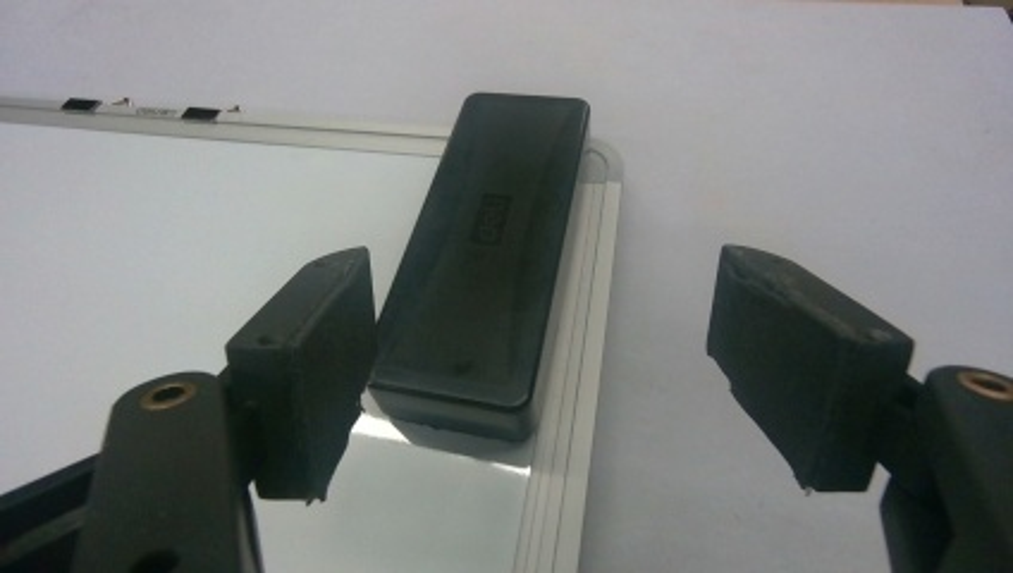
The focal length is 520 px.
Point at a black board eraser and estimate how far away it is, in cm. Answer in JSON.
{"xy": [462, 328], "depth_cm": 14.8}
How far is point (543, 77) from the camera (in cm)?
26.7
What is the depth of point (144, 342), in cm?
18.9
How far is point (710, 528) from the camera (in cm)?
14.6
